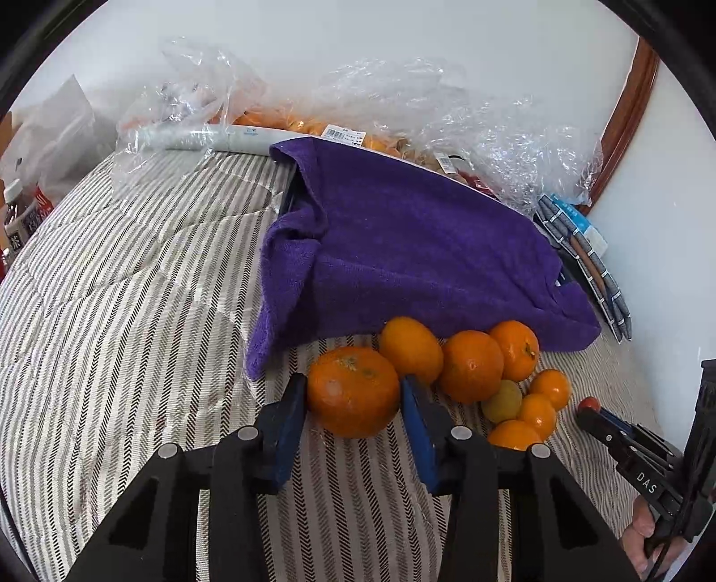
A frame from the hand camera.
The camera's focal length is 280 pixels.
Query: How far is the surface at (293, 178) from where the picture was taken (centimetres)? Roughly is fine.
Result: 19
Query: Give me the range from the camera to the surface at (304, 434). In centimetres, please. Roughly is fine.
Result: 11
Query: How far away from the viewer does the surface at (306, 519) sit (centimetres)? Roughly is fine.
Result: 9
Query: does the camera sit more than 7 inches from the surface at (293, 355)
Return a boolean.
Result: false
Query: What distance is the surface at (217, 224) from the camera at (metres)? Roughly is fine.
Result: 0.18
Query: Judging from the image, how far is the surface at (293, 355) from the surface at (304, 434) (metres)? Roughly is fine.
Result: 0.04
